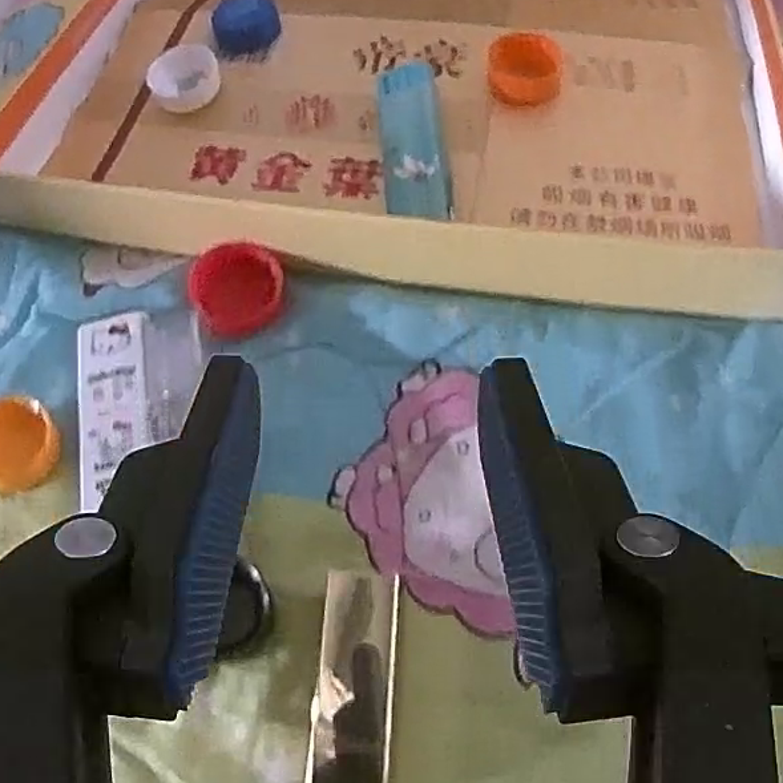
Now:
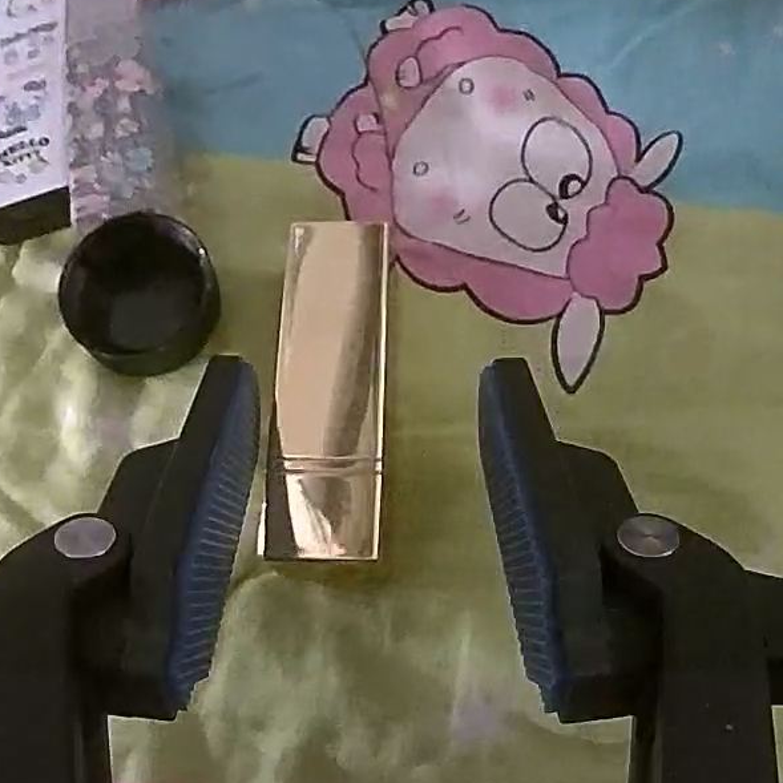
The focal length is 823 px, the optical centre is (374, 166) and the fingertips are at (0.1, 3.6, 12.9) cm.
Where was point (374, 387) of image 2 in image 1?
[387, 672]
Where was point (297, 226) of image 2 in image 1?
[332, 570]
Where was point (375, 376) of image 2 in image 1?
[388, 665]
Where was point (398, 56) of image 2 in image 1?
[410, 416]
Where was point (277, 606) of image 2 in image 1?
out of view
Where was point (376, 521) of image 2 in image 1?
[385, 764]
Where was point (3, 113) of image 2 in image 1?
[96, 447]
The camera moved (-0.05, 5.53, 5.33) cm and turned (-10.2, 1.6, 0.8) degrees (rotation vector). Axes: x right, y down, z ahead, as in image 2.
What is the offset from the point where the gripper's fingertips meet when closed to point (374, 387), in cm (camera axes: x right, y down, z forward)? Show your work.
In image 1: (387, 672)
Lens distortion: too large to triangulate
Estimated depth: about 12.5 cm
Right of the camera = (x - centre x) * depth / focal length = (374 - 374) * 12.5 / 823 = 0.0 cm
Down from the camera = (y - centre y) * depth / focal length = (387 - 166) * 12.5 / 823 = 3.4 cm
Offset = (right, down, depth) - fingertips = (0.0, 3.4, 12.5) - (0.1, 3.6, 12.9) = (-0.1, -0.2, -0.4) cm
Would the fingertips close on that exact spot? yes
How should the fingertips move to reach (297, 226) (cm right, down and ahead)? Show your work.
In image 1: (332, 570)
Lens distortion: too large to triangulate
Estimated depth: about 14.4 cm
Right of the camera = (x - centre x) * depth / focal length = (297 - 374) * 14.4 / 823 = -1.3 cm
Down from the camera = (y - centre y) * depth / focal length = (226 - 166) * 14.4 / 823 = 1.0 cm
Offset = (right, down, depth) - fingertips = (-1.3, 1.0, 14.4) - (0.1, 3.6, 12.9) = (-1.4, -2.6, 1.5) cm
Would the fingertips close on that exact spot? no
